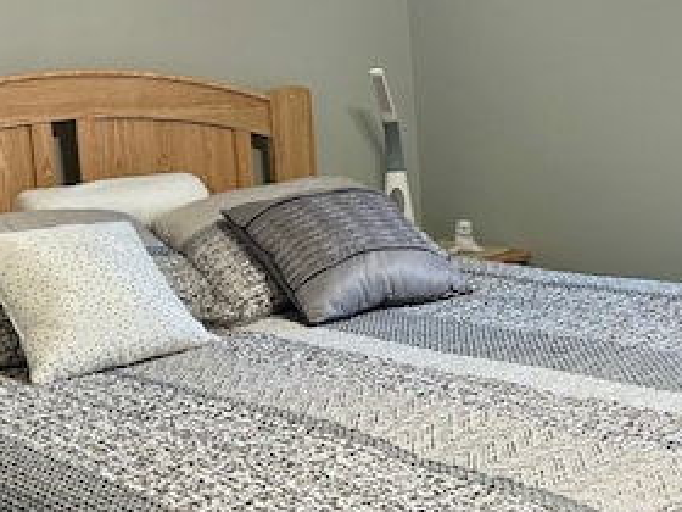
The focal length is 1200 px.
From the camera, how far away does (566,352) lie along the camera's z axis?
2220mm

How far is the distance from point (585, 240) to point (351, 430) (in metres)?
1.91

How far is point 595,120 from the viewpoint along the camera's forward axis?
347cm

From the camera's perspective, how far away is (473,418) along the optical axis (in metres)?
1.85

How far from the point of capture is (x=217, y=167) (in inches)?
136

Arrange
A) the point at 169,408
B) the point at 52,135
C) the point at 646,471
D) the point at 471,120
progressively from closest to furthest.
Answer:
1. the point at 646,471
2. the point at 169,408
3. the point at 52,135
4. the point at 471,120

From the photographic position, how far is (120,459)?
1792mm

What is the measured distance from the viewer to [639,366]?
2072 mm

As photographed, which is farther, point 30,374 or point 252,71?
point 252,71

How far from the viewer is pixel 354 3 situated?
12.5 feet

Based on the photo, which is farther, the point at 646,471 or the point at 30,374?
the point at 30,374

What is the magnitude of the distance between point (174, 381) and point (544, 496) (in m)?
0.90

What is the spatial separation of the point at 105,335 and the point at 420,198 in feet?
6.16

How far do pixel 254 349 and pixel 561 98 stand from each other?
154 centimetres

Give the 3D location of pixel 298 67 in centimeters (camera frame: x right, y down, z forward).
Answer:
(-13, -58, 370)

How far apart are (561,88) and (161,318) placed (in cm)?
162

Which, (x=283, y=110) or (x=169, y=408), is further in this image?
(x=283, y=110)

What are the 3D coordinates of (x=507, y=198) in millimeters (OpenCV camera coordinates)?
(526, -180, 3758)

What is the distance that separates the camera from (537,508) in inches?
57.7

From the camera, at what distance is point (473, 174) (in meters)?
3.85

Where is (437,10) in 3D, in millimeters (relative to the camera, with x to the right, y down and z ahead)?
(311, -789, 3853)

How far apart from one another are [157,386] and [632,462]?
0.92 m

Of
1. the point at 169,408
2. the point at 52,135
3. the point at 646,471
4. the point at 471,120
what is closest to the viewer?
the point at 646,471
